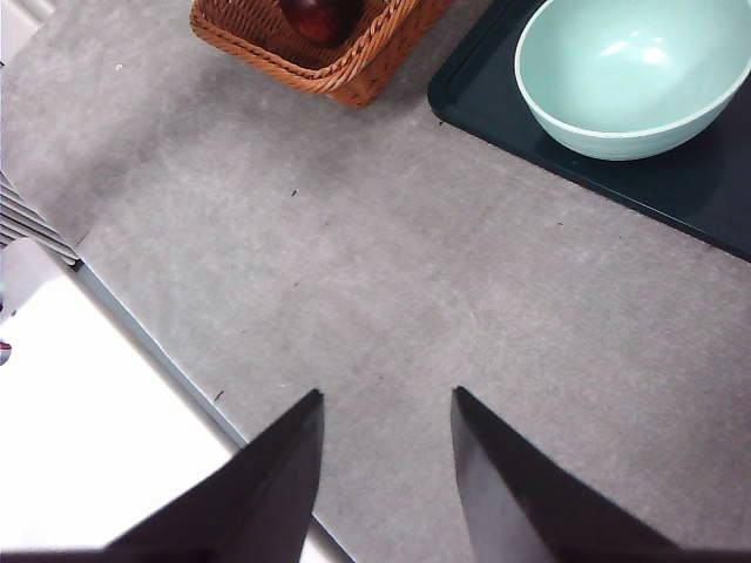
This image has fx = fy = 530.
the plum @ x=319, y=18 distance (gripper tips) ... 370 millimeters.
